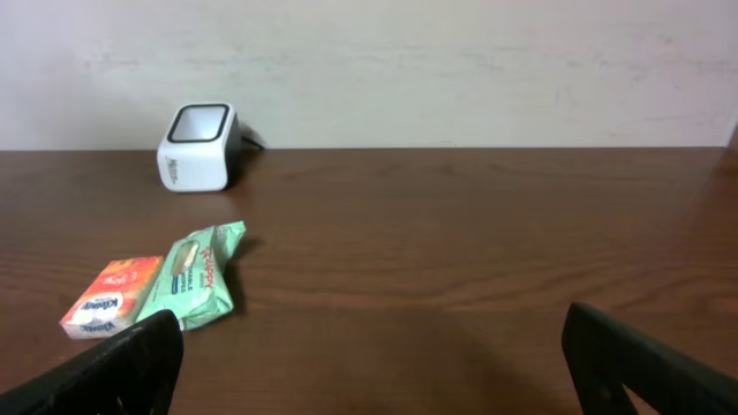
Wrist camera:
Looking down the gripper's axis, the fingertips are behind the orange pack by 149 mm.
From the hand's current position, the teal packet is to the left.
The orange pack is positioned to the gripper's left.
